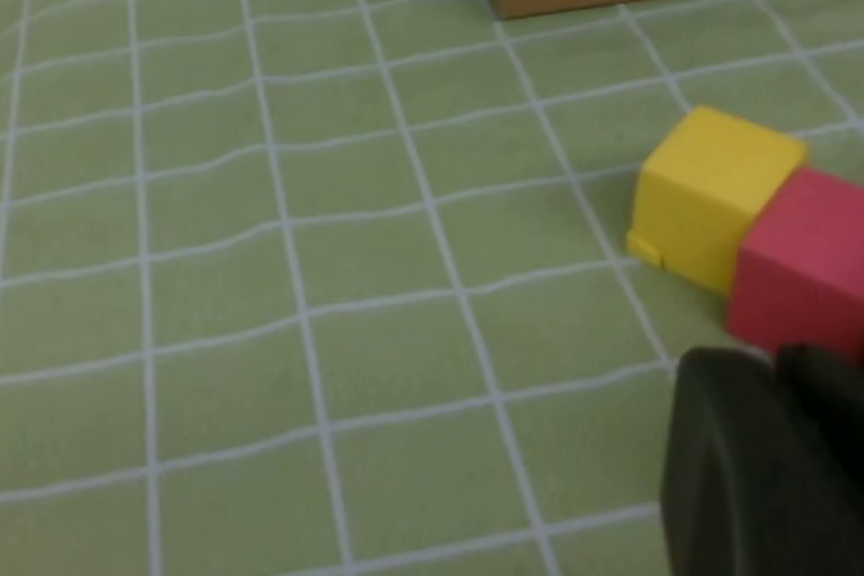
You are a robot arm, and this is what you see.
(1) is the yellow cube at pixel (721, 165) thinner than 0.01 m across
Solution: Nope.
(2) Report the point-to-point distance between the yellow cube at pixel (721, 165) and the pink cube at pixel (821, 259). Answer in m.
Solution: 0.041 m.
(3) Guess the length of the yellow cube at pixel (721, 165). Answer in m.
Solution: 0.050 m.
